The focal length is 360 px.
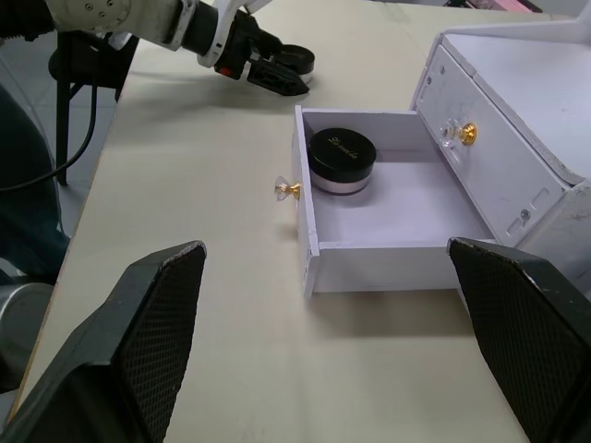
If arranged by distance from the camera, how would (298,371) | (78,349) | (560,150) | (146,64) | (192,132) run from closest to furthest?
1. (78,349)
2. (560,150)
3. (298,371)
4. (192,132)
5. (146,64)

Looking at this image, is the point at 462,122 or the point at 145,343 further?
the point at 462,122

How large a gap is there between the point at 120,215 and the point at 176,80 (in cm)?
19.6

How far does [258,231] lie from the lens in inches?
10.62

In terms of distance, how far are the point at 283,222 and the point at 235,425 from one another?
14.1 cm

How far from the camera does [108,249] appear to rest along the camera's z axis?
24.6 centimetres

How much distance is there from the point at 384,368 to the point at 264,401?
0.07 m

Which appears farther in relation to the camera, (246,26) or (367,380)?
(246,26)

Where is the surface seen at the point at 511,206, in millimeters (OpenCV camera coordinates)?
(115, -7, 191)

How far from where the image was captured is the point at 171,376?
75 mm

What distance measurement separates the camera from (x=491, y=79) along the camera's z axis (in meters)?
0.21

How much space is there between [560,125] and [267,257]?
0.19 m

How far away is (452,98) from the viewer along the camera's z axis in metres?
0.24

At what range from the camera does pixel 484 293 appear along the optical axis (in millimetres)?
85

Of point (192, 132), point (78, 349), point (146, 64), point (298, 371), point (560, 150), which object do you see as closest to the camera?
point (78, 349)

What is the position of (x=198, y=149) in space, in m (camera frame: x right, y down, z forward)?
(-0.087, -0.064, 0.324)

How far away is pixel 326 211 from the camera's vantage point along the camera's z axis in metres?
0.27

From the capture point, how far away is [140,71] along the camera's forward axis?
1.310ft

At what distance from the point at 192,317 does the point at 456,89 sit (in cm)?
22.3

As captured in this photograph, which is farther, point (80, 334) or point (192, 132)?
point (192, 132)

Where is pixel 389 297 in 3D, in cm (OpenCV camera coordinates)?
(6.4, 5.3, 24.5)

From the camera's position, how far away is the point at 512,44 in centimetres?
25.3

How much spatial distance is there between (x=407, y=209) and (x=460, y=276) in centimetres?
19.1
